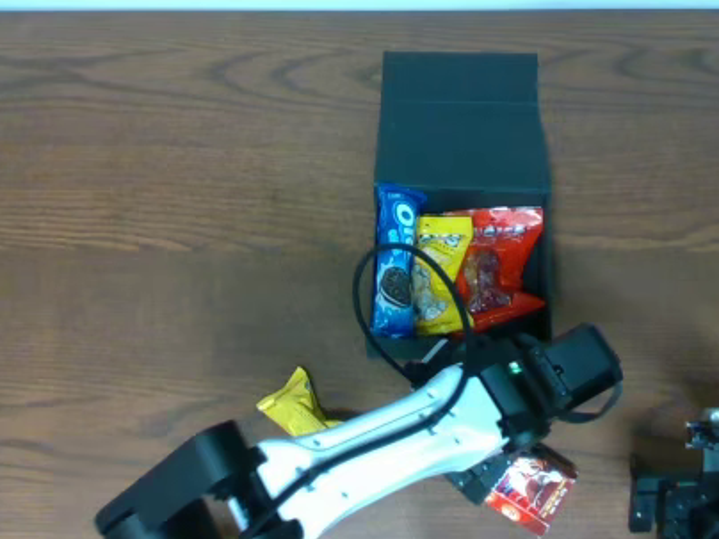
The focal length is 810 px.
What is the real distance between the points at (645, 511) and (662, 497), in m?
0.03
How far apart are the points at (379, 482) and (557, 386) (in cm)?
19.9
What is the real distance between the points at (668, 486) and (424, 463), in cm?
30.3
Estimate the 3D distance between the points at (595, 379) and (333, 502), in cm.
26.9
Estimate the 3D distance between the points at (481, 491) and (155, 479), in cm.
37.7
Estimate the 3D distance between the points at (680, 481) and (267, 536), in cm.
42.4
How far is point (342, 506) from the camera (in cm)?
46.1
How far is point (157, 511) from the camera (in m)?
0.45
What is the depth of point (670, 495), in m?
0.70
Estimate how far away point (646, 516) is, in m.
0.73
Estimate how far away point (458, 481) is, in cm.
75.2
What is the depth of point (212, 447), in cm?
43.8
